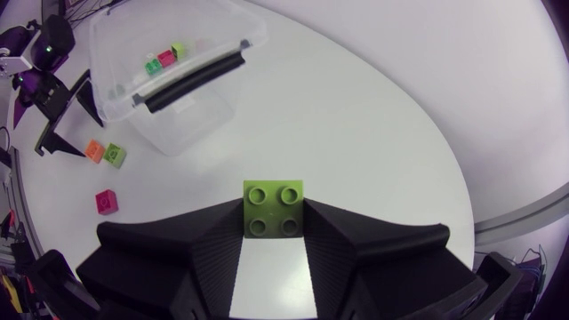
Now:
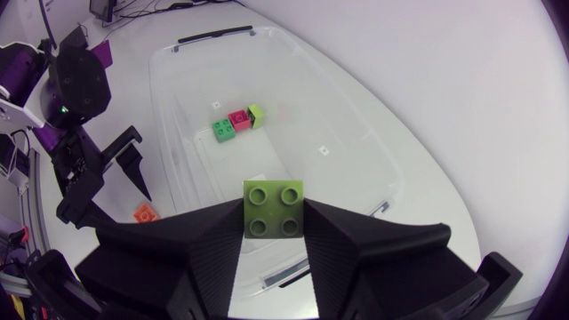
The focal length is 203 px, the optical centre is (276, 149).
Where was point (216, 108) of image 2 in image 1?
[149, 57]
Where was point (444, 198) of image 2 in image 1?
[387, 95]
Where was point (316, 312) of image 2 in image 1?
hidden
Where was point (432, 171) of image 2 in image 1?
[367, 72]
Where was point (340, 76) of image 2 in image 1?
[260, 11]
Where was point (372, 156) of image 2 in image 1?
[239, 20]
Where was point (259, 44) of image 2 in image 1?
out of view
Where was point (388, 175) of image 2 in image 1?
[251, 26]
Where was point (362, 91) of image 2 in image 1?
[282, 18]
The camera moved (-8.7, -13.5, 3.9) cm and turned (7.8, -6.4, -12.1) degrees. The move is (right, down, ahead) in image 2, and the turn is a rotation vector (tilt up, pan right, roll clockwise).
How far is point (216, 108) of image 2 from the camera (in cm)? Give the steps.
In image 1: (149, 57)
Lens distortion: too large to triangulate
Estimated depth ≈ 39.0 cm
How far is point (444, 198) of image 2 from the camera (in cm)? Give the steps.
In image 1: (387, 95)
Lens distortion: too large to triangulate
Estimated depth ≈ 37.0 cm
